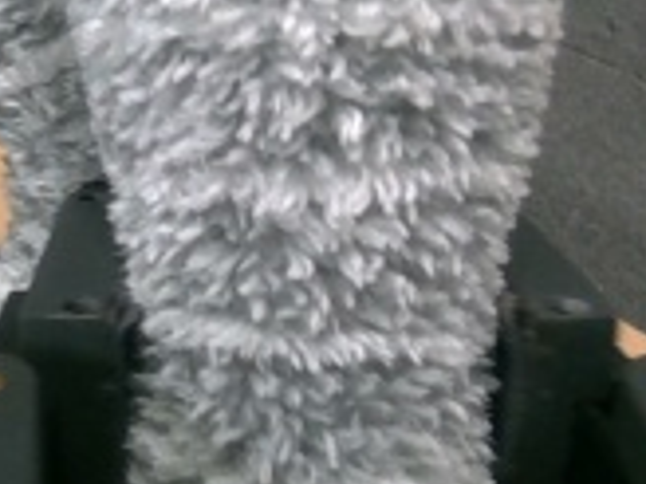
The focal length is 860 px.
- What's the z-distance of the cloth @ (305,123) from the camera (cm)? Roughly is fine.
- 7 cm
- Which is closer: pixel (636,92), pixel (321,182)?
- Pixel (321,182)
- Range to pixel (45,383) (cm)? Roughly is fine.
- 7 cm
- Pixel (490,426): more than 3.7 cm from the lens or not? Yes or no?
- Yes
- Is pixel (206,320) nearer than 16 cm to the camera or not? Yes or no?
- Yes
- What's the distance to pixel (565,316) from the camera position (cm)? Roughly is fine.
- 8 cm
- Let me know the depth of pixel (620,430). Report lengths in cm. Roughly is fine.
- 7 cm
